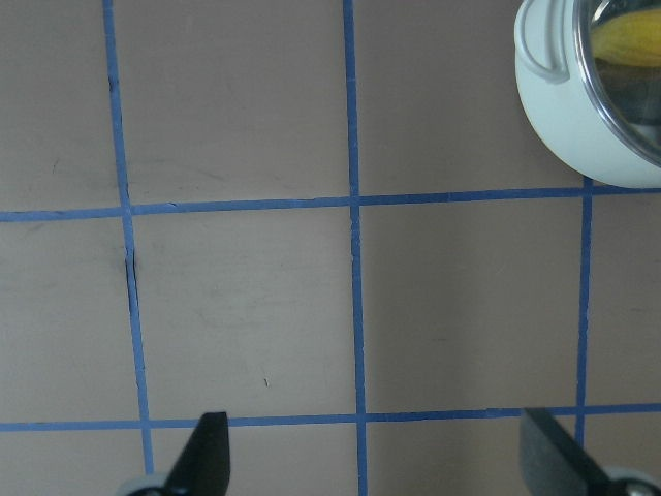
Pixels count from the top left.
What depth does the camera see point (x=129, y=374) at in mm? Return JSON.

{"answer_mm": 526}

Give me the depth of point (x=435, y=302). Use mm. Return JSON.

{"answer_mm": 509}

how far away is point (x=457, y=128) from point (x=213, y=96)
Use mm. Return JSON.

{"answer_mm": 250}

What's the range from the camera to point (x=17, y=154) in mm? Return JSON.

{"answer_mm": 497}

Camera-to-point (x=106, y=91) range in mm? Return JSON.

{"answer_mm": 487}

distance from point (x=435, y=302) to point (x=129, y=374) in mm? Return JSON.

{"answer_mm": 343}

